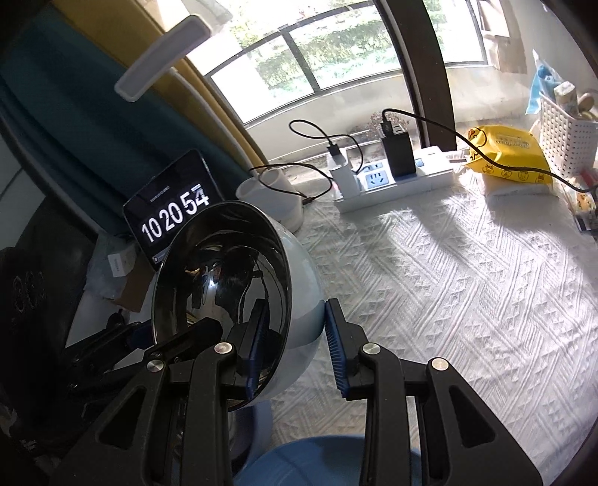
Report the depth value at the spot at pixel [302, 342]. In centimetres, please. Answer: 9.7 cm.
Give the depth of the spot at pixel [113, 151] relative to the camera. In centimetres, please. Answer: 34.7 cm.
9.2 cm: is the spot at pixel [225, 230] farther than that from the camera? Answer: Yes.
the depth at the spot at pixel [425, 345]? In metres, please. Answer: 0.183 m.
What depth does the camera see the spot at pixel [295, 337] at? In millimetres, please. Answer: 92 mm.
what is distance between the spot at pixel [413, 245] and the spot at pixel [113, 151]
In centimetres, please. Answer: 57.9 cm.
